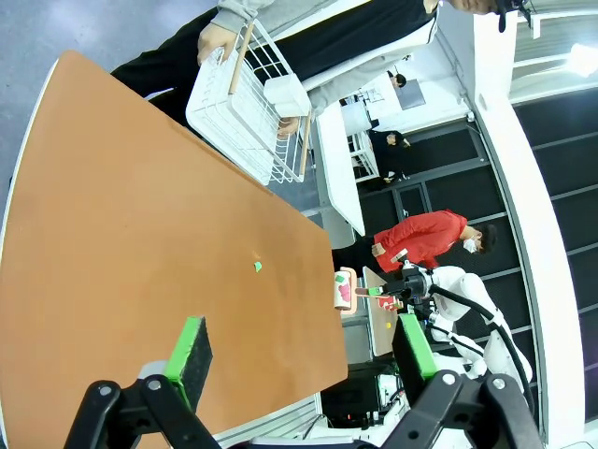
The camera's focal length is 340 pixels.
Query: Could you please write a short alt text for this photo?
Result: A sideways view from a robot gripper over a brown table, with people and a white robot arm in the room beyond.
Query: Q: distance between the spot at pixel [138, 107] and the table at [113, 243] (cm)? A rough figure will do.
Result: 26 centimetres
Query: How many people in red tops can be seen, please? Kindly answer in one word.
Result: One
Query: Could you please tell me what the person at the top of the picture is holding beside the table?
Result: A white wire basket
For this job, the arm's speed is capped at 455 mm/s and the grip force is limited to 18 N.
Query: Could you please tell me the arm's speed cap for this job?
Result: 455 mm/s
